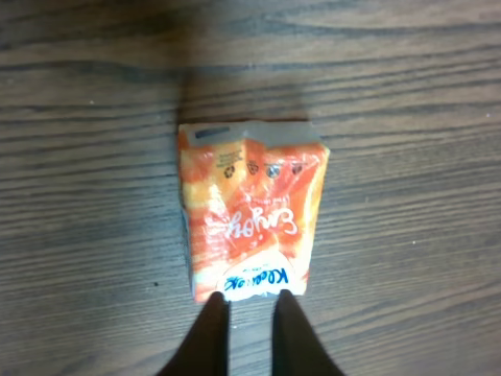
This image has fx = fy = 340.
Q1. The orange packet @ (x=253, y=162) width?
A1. 5.1 centimeters.

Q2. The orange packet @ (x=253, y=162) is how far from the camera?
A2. 11.7 centimeters.

